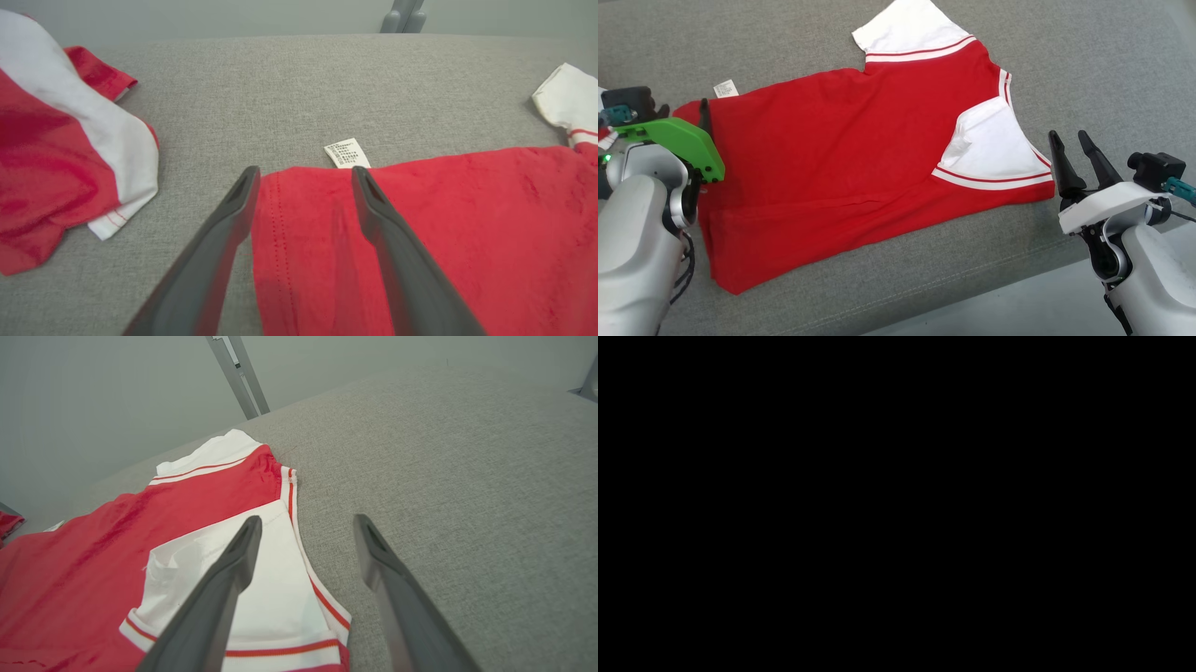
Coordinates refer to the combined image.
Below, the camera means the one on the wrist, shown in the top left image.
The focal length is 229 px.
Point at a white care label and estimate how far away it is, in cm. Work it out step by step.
Location: (347, 154)
Opposite edges: (332, 161), (363, 151)
Apparent size = √((363 - 332)² + (161 - 151)²) = 33 px
Actual size ≈ 2.5 cm
Depth = focal length × actual size / apparent size = 229 × 2.5 / 33 = 17.3 cm
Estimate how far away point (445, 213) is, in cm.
14.9
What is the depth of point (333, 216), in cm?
14.2
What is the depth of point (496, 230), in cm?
14.5
